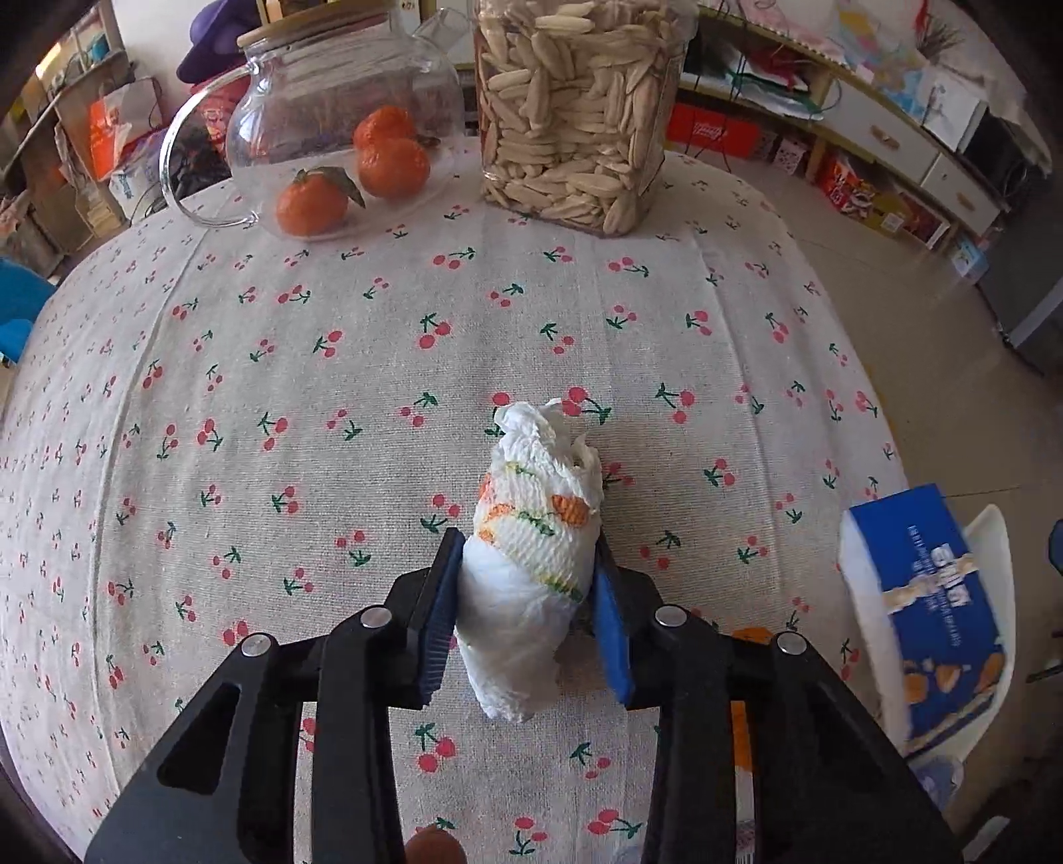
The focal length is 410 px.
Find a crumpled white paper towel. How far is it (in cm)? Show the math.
Location: (539, 506)
Edges: (463, 549), (594, 570)
Span in the image = sqrt((594 - 463)^2 + (570 - 549)^2) = 133 px
Real span ≈ 3.4 cm
Distance = focal length * real span / span in the image = 410 * 3.4 / 133 = 10.5 cm
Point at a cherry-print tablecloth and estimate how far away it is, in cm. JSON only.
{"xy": [299, 373], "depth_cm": 15.0}
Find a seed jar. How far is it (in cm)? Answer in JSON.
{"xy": [572, 107], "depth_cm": 13.1}
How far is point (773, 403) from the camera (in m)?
0.149
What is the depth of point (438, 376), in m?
0.150
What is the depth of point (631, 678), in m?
0.065
